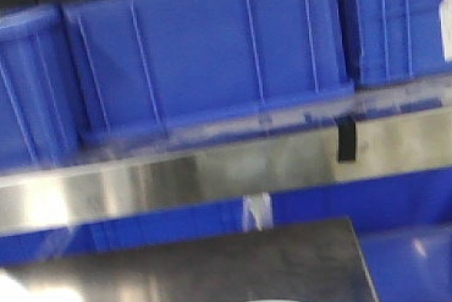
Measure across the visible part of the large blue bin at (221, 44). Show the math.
Physical size ~ 30.7 cm
Endpoints: (80, 74), (337, 20)
Size in the image = sqrt((337 - 80)**2 + (74 - 20)**2) = 263 px
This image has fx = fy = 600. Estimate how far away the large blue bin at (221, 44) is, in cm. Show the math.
Depth = focal length * physical size / size in the image = 600 * 30.7 / 263 = 70.0 cm
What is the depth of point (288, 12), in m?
0.678
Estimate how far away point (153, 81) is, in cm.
73.0
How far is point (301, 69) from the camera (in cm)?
70.3
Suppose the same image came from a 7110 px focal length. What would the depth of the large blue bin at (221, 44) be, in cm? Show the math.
Depth = focal length * physical size / size in the image = 7110 * 30.7 / 263 = 830.0 cm
